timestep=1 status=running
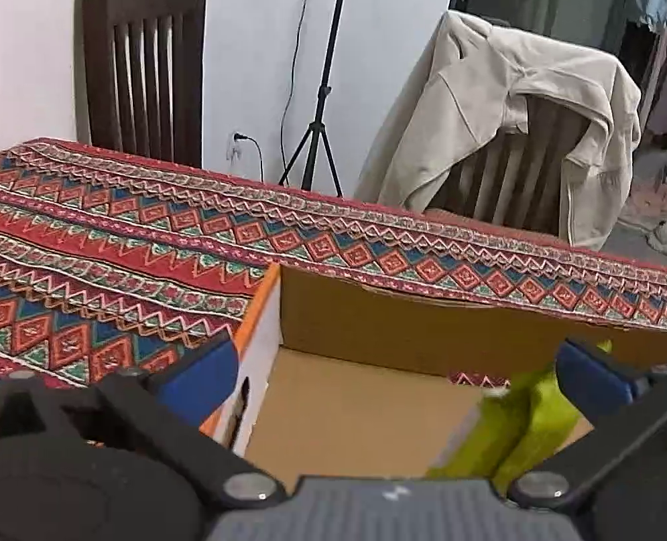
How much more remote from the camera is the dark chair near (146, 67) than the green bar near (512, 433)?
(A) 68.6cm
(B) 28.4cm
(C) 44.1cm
A
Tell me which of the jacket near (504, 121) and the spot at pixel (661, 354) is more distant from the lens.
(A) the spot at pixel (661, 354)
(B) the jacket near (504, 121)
B
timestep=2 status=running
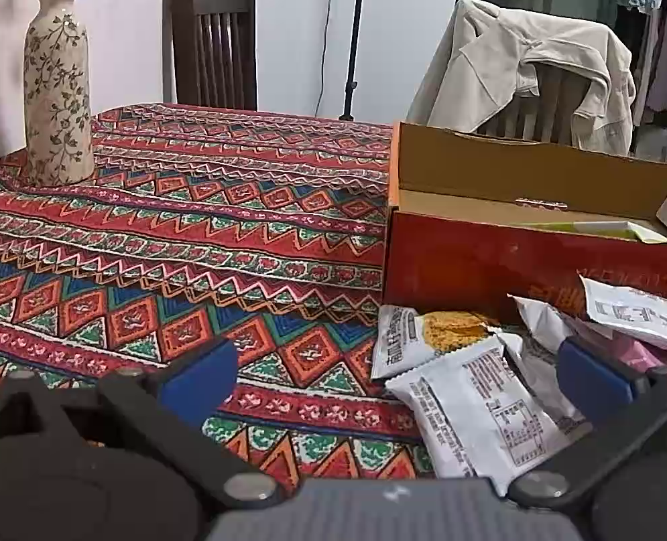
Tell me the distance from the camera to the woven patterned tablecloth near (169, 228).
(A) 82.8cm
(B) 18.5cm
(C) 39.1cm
C
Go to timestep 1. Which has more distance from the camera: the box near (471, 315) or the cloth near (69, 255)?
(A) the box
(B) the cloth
B
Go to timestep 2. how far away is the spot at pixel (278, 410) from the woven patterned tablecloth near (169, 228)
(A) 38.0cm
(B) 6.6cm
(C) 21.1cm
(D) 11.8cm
C
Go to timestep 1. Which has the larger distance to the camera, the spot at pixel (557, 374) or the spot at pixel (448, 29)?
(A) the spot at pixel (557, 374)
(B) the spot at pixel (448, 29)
B
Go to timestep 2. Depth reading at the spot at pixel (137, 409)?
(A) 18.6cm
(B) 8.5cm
B
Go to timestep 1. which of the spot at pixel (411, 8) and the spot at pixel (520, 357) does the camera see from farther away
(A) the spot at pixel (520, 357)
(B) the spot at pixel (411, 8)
B
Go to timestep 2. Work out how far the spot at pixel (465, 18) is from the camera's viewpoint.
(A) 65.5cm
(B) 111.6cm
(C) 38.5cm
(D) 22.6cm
B
